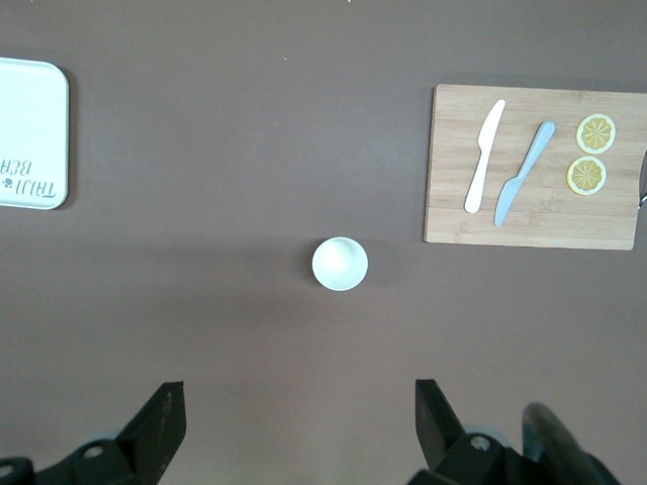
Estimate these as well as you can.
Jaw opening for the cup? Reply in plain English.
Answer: The real-world width of the cup is close to 0.080 metres.
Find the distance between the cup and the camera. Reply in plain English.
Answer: From the viewpoint of this photo, the cup is 0.593 metres away.
